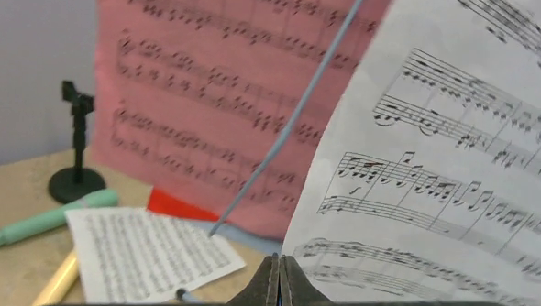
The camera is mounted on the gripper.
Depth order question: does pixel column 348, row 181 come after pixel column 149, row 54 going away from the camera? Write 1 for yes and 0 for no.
0
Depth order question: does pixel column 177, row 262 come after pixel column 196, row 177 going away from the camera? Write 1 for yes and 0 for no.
1
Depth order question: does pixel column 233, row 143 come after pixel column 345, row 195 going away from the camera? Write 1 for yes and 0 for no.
1
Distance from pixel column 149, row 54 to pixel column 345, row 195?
A straight line from pixel column 345, row 195 to pixel column 149, row 54 would be 0.156 m long.
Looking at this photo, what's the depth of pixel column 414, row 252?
Pixel column 414, row 252 sits 0.173 m from the camera.
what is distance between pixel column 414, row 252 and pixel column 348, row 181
Between pixel column 414, row 252 and pixel column 348, row 181, the distance is 0.050 m.
